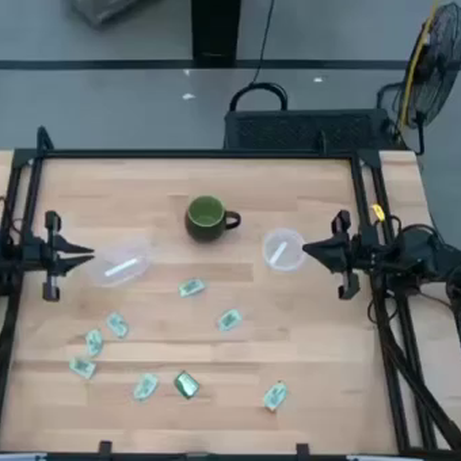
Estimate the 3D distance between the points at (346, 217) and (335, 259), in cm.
9.1
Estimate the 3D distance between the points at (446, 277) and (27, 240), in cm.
85.3
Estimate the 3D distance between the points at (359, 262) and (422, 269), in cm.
11.6
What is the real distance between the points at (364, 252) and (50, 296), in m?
0.60
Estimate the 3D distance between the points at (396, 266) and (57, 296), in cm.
67.7
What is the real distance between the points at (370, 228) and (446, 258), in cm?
19.6
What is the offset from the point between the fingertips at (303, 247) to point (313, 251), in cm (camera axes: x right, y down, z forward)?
1.9, 0.7, -0.7
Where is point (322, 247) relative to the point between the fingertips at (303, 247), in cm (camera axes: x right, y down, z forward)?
3.8, 0.0, 0.3
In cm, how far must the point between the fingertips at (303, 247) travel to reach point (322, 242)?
3.9
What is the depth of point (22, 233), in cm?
82.0
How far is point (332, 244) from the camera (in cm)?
84.6
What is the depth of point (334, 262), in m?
0.85
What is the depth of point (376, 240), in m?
0.78
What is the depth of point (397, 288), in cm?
90.6
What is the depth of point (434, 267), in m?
0.84
